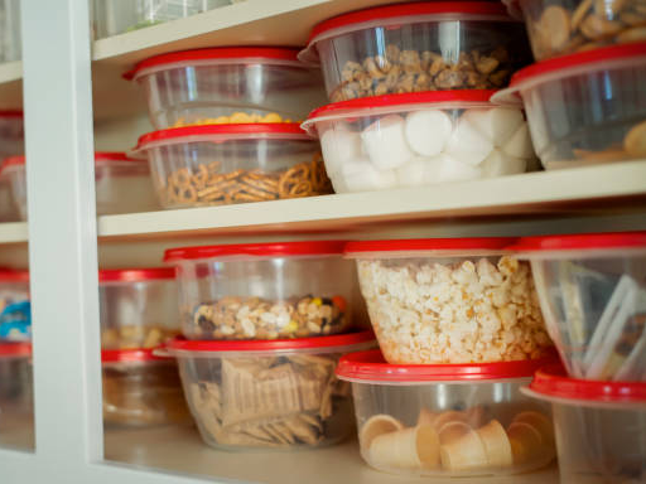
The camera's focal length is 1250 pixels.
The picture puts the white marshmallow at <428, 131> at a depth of 99 cm.
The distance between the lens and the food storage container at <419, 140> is 99 cm.
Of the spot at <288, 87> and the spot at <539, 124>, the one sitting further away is the spot at <288, 87>.
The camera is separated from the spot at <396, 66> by 102 cm.
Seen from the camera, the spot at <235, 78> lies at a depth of 116 cm.
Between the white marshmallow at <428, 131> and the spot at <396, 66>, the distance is 7 cm.
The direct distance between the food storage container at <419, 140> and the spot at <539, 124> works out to 10 cm.
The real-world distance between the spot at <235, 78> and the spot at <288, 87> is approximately 5 cm.
